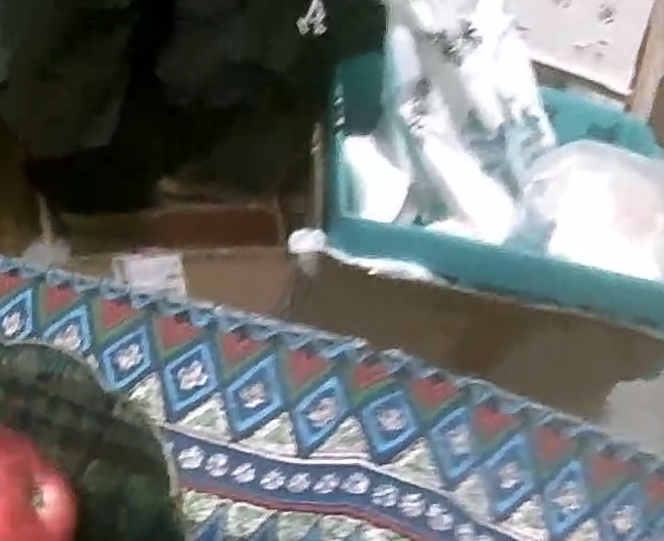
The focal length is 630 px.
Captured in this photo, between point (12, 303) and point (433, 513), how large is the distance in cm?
25.1

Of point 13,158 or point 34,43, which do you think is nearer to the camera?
point 34,43

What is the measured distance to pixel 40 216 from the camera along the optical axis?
872 mm

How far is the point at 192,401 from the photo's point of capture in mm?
304

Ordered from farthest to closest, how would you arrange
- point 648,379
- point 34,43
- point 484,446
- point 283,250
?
point 283,250 → point 648,379 → point 34,43 → point 484,446

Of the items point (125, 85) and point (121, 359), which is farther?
point (125, 85)

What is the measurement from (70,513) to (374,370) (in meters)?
0.162

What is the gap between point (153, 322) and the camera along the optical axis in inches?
12.89

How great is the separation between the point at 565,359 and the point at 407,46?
0.936 ft

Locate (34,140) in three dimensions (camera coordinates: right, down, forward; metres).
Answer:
(-0.258, -0.127, 0.520)

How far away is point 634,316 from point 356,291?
23.8cm

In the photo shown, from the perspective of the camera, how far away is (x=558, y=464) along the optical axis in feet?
0.975

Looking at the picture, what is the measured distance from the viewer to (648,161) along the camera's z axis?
0.468 metres

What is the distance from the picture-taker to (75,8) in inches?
18.05

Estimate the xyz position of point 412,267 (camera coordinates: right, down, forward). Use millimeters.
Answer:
(60, -3, 471)

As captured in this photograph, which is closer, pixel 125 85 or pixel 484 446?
pixel 484 446

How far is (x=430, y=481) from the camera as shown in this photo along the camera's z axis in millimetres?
270

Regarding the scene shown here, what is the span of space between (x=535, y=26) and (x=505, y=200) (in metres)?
0.258

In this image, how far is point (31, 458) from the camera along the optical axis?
0.221 metres

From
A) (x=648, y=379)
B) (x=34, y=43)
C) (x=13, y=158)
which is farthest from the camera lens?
(x=13, y=158)

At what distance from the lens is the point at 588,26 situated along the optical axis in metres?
0.629

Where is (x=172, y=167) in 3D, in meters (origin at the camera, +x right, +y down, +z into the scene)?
(-0.207, -0.142, 0.828)

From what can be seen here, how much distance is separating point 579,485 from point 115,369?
0.249 meters
